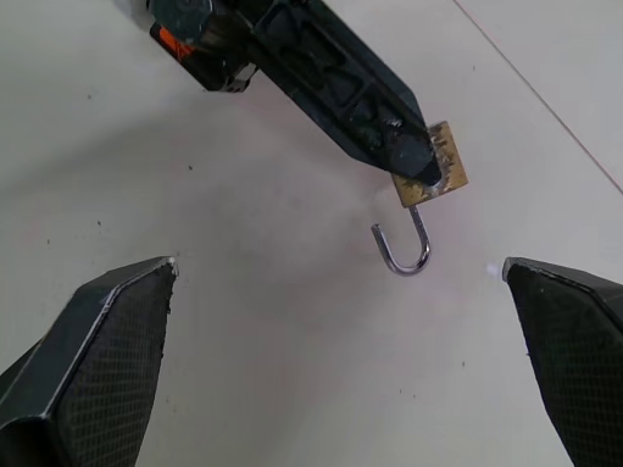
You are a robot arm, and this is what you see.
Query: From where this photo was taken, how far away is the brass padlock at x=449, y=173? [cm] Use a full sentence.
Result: Along the camera's viewing axis, the brass padlock at x=449, y=173 is 16.8 centimetres out.
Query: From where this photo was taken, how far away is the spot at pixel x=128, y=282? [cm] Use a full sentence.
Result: Along the camera's viewing axis, the spot at pixel x=128, y=282 is 7.7 centimetres out.
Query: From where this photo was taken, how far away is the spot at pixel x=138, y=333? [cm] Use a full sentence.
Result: Along the camera's viewing axis, the spot at pixel x=138, y=333 is 7.9 centimetres out.
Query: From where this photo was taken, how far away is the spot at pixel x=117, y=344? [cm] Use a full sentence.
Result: Along the camera's viewing axis, the spot at pixel x=117, y=344 is 7.1 centimetres out.
